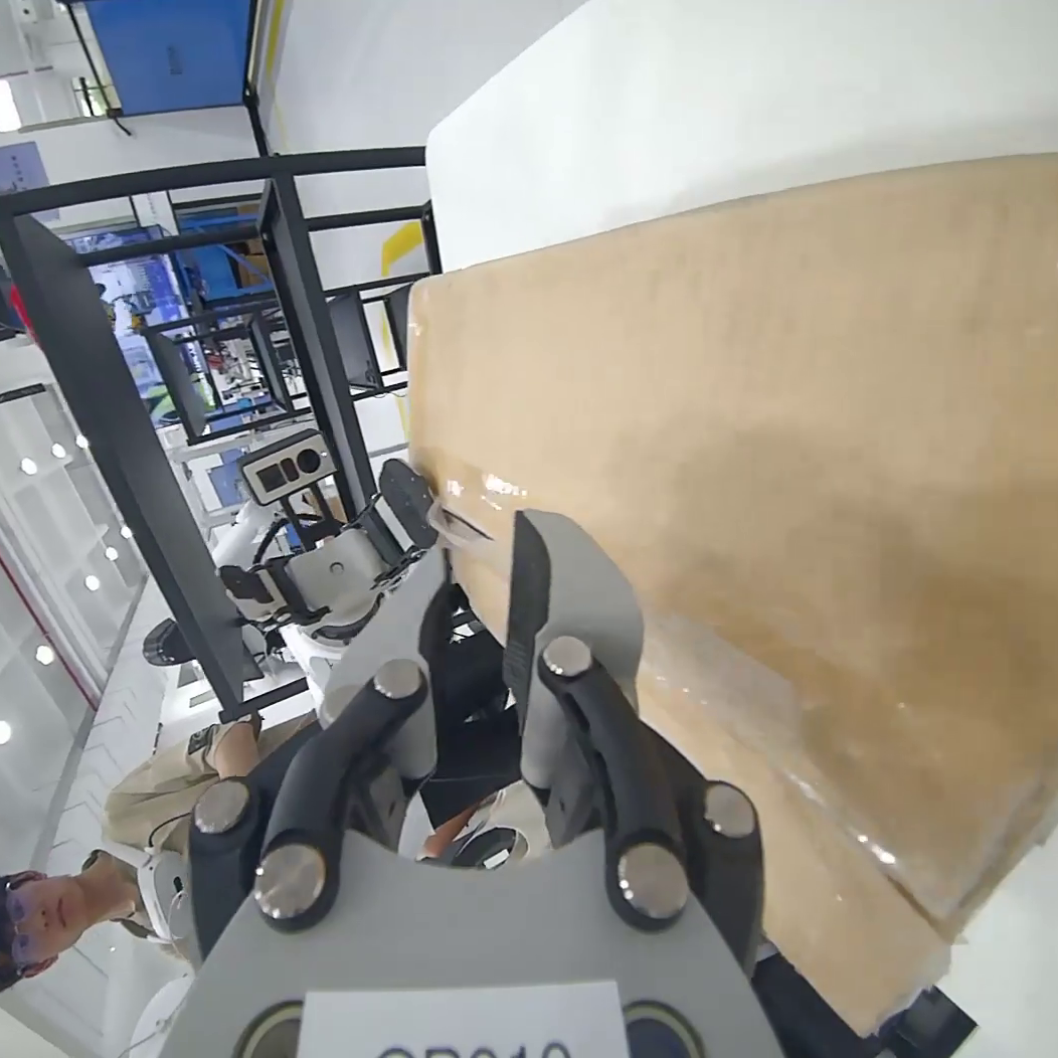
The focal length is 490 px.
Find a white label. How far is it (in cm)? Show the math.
Location: (543, 1019)
Edges: (303, 1019), (623, 1019)
Span in pixels = 623 - 303 = 320 px
True span ≈ 3.2 cm
Depth = focal length * true span / span in pixels = 490 * 3.2 / 320 = 4.9 cm
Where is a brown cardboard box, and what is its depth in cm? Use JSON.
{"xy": [852, 428], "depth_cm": 9.0}
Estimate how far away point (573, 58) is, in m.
0.300
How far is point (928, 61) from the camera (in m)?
0.158
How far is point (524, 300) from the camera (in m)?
0.182
